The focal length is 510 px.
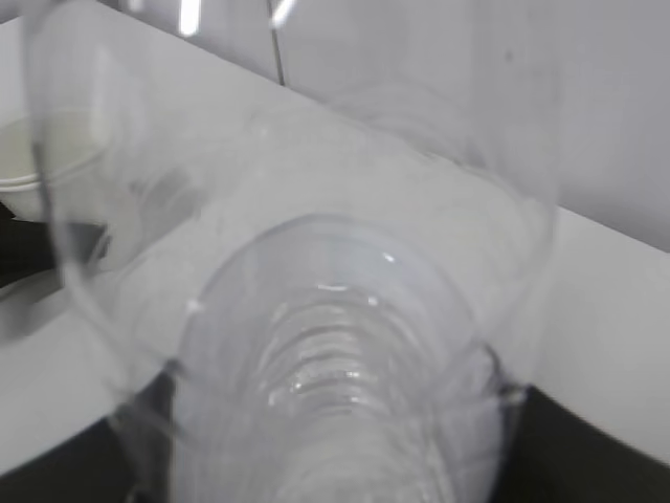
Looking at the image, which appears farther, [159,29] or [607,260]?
[159,29]

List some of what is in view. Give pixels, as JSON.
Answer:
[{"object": "paper cup", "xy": [42, 157]}, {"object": "bottle", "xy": [335, 347]}]

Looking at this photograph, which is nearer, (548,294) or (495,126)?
(548,294)

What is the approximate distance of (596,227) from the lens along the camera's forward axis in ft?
1.11

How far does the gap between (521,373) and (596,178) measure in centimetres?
14.9

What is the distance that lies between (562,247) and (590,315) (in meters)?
0.05

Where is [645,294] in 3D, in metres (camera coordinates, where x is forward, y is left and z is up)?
(0.299, -0.178, -0.036)

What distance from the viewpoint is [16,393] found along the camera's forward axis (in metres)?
0.29

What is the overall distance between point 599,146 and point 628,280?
85mm

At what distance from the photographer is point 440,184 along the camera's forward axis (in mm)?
360

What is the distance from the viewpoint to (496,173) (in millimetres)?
362

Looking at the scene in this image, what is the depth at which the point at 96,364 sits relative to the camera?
0.30m

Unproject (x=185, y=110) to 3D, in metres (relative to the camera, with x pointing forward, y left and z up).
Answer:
(0.479, 0.141, 0.113)

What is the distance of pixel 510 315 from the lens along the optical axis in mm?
296

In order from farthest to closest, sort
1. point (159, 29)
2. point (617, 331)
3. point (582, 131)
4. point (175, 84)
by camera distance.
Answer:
point (159, 29) → point (175, 84) → point (582, 131) → point (617, 331)

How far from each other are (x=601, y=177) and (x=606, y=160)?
1.4 centimetres

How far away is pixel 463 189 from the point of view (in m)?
0.36

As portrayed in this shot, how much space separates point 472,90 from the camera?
14.18 inches
